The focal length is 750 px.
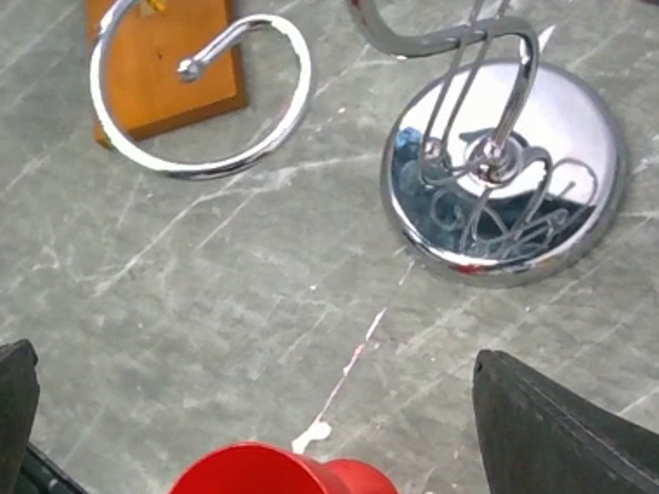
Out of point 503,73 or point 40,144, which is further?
point 40,144

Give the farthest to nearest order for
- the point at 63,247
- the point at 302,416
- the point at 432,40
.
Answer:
the point at 63,247 → the point at 302,416 → the point at 432,40

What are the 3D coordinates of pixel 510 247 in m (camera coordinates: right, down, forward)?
(0.106, 0.000, 0.454)

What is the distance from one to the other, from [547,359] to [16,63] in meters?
0.50

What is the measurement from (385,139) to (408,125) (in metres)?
0.03

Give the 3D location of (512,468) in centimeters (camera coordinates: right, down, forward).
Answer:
(3.0, 3.7, 12.5)

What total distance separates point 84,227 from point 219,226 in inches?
4.60

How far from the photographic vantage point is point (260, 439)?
1.595 ft

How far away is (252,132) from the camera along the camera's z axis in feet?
1.80

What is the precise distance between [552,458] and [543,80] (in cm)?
40.2

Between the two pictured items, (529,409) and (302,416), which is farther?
(302,416)

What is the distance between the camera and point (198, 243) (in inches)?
21.20

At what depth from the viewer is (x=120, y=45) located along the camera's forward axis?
583 mm

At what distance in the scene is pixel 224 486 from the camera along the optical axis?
13.48 inches

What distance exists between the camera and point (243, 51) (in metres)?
0.57

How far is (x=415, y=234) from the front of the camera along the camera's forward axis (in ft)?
1.55

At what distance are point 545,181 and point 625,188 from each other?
50 millimetres

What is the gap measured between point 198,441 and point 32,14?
0.41m

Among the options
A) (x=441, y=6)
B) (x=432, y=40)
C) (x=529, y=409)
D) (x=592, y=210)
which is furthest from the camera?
(x=441, y=6)

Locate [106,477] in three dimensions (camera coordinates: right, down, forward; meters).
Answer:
(-0.156, 0.161, 0.512)

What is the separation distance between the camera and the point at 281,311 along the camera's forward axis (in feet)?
1.66

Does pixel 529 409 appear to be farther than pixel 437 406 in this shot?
No

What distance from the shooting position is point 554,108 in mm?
467
